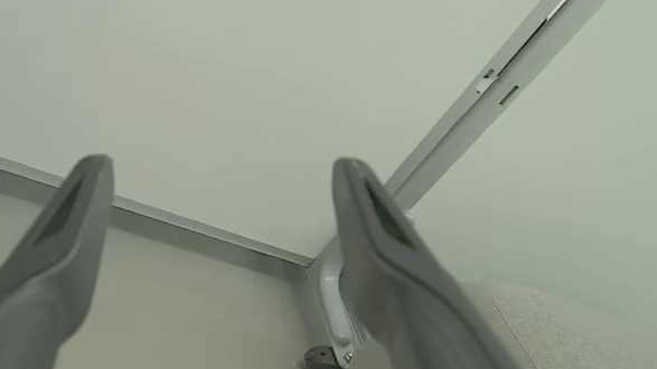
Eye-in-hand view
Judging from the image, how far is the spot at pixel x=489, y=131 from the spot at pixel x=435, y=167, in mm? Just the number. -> 92
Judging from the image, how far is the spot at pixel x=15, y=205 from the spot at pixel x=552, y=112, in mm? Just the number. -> 800
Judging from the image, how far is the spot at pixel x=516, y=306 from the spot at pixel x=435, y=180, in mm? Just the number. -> 287
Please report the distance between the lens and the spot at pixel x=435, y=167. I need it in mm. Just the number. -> 899
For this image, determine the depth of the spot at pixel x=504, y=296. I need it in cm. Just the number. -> 67.1
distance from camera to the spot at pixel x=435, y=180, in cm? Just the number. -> 91.1
